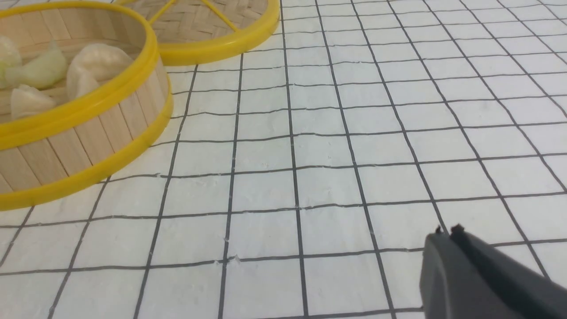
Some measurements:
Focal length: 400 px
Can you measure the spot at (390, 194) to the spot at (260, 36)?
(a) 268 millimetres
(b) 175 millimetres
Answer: a
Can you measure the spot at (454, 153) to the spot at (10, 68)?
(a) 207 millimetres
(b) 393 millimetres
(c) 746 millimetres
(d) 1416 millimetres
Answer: b
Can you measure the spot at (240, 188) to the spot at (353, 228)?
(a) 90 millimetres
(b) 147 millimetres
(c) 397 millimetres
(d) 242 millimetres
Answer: a
